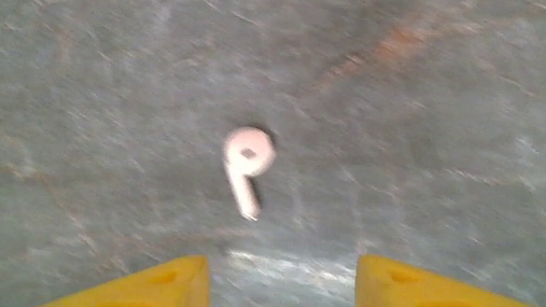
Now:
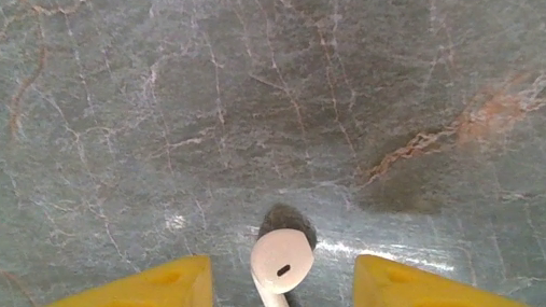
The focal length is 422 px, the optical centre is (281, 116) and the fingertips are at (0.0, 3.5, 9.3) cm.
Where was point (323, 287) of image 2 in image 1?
[281, 182]
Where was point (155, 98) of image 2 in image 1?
[165, 30]
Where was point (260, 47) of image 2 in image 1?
out of view
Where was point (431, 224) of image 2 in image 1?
[358, 127]
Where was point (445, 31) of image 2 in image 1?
out of view
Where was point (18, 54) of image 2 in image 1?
out of view
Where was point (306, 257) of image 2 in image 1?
[267, 153]
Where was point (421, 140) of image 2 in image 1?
[350, 61]
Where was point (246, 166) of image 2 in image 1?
[226, 82]
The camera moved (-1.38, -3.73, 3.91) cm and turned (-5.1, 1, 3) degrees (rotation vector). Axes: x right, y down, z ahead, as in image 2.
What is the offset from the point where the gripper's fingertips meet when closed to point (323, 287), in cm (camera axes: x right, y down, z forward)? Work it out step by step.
In image 1: (281, 182)
Lens distortion: small
Corrected for the turn = (281, 182) rotated by (5.1, -1, -3) degrees = (276, 144)
Shift in y = 144 - 287 = -143 px
Pixels from centre = 144 - 116 = 28 px
Depth = (focal length · move down - pixels from centre · move ahead) / shift = (422 · (-3.73) - 28 · 3.91) / (-143) = (-1574.06 - 109.48) / (-143) = -1683.54 / (-143) = 11.8 cm
Right of the camera = (x - centre x) · depth / focal length = (323 - 281) · 11.8 / 422 = 1.2 cm
Down from the camera = (y - centre y) · depth / focal length = (287 - 116) · 11.8 / 422 = 4.8 cm
Offset = (right, down, depth) - fingertips = (1.2, 4.8, 11.8) - (0.0, 3.5, 9.3) = (1.2, 1.3, 2.5) cm
Is that point where the fingertips would close? no
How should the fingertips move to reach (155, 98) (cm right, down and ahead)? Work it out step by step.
In image 1: (165, 30)
Lens distortion: small
Corrected for the turn = (165, 30) rotated by (5.1, -1, -3) degrees = (149, -4)
Shift in y = -4 - 98 = -102 px
Pixels from centre = -4 - 116 = -120 px
Depth = (focal length · move down - pixels from centre · move ahead) / shift = (422 · (-3.73) - (-120) · 3.91) / (-102) = (-1574.06 - (-469.2)) / (-102) = -1104.86 / (-102) = 10.8 cm
Right of the camera = (x - centre x) · depth / focal length = (155 - 281) · 10.8 / 422 = -3.2 cm
Down from the camera = (y - centre y) · depth / focal length = (98 - 116) · 10.8 / 422 = -0.5 cm
Offset = (right, down, depth) - fingertips = (-3.2, -0.5, 10.8) - (0.0, 3.5, 9.3) = (-3.2, -4.0, 1.5) cm
Is that point where the fingertips would close? no
